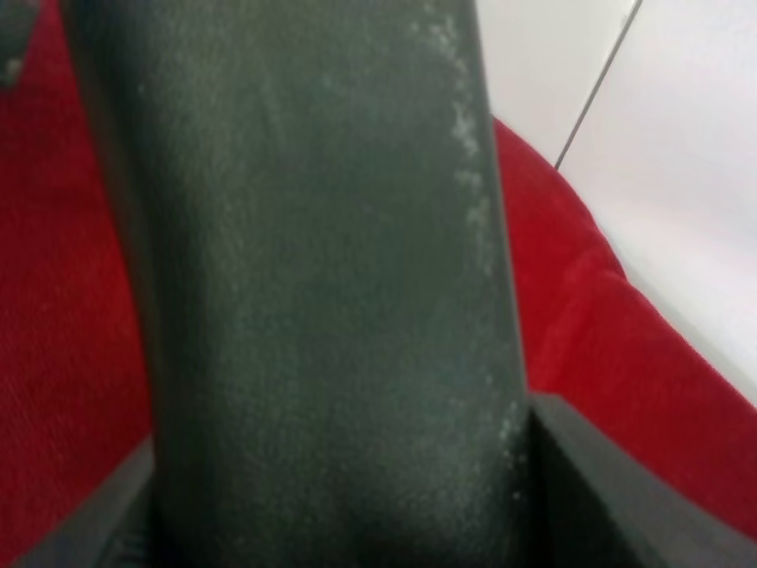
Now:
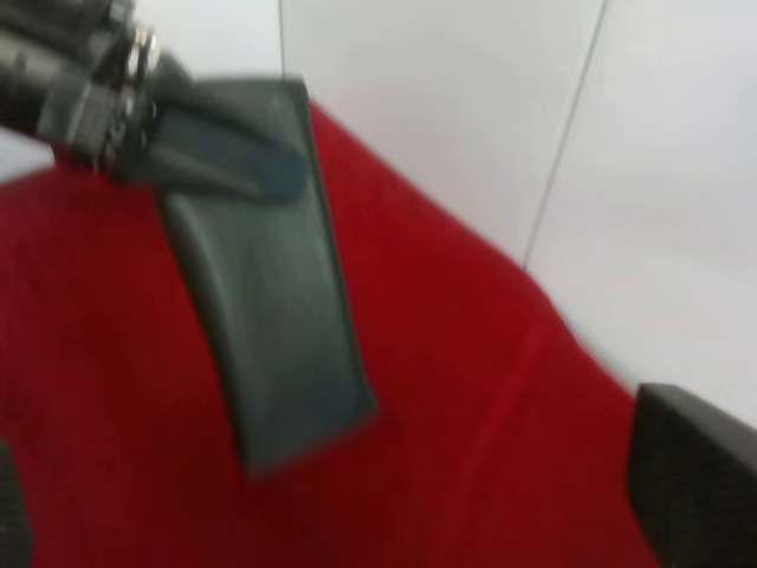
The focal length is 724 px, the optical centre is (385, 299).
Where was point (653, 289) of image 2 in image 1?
out of view
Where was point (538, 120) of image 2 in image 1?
out of view
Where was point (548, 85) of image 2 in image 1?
out of view
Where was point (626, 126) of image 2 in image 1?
out of view
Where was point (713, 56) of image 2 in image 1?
out of view
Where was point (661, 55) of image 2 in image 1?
out of view
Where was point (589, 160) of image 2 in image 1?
out of view
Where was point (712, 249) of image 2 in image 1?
out of view
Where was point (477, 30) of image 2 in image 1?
out of view
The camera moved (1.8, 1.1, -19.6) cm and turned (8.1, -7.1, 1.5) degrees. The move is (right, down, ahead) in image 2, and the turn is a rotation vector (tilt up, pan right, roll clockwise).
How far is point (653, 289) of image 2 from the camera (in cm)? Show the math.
In image 1: out of view, so can't triangulate
Estimated depth: about 48.2 cm
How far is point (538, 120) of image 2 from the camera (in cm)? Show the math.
In image 1: out of view, so can't triangulate
Estimated depth: about 49.8 cm
